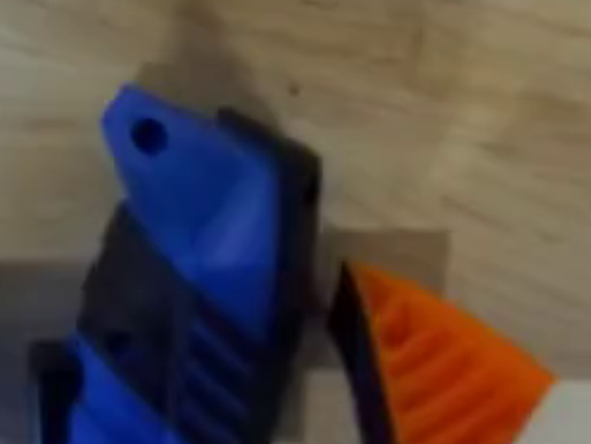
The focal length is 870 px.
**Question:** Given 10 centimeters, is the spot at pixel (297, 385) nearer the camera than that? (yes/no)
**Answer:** no

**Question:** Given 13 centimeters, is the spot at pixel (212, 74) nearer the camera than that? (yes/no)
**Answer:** no

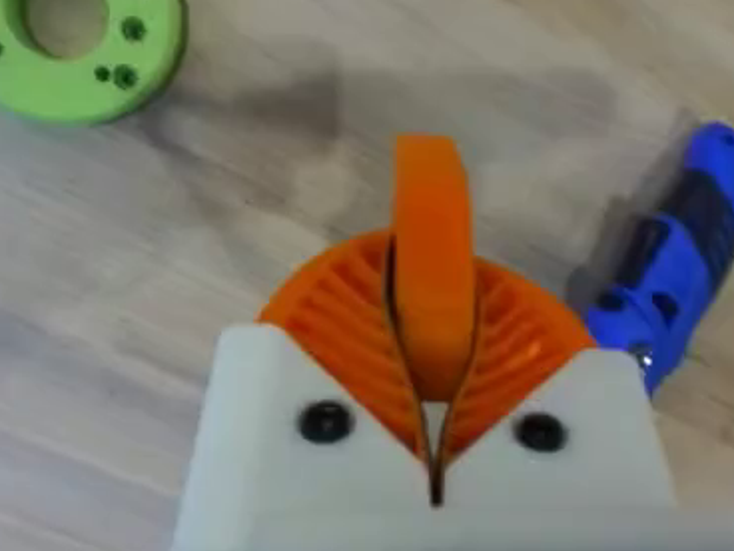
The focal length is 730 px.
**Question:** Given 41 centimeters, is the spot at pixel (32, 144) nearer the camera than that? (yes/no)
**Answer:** yes

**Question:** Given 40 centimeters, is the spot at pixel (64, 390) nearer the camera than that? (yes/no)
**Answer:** yes

